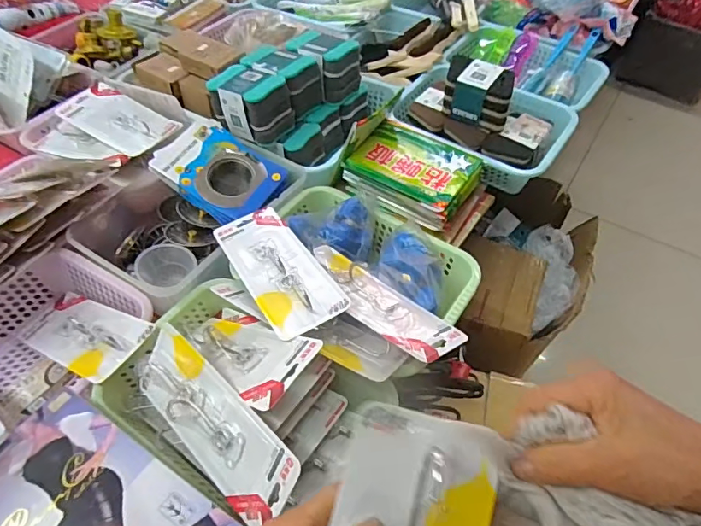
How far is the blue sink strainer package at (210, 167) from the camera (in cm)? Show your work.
Edge pixels: (170, 142), (265, 205)
Actual size ~ 18.1 cm
Size in the image = sqrt((265 - 170)**2 + (205 - 142)**2) = 114 px
Focal length ~ 480 px
Depth = focal length * actual size / size in the image = 480 * 18.1 / 114 = 76.2 cm
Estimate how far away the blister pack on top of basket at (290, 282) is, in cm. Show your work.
Edge pixels: (245, 216), (317, 326)
Actual size ~ 16.5 cm
Size in the image = sqrt((317 - 245)**2 + (326 - 216)**2) = 131 px
Depth = focal length * actual size / size in the image = 480 * 16.5 / 131 = 60.5 cm
